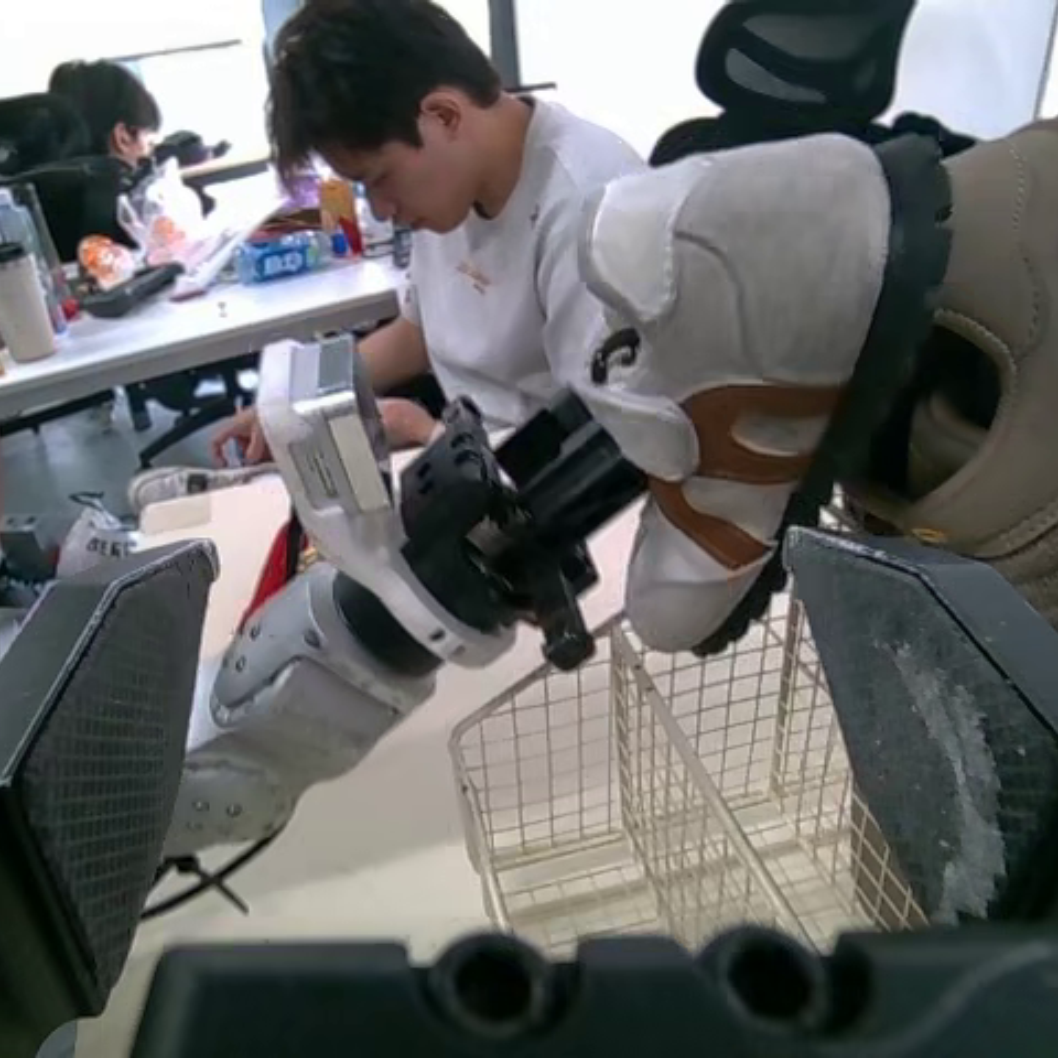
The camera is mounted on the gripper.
Width-wise, the shoe at (765, 276) comes in at 67 mm.
From one end to the other, the shoe at (765, 276) is roughly 115 mm.
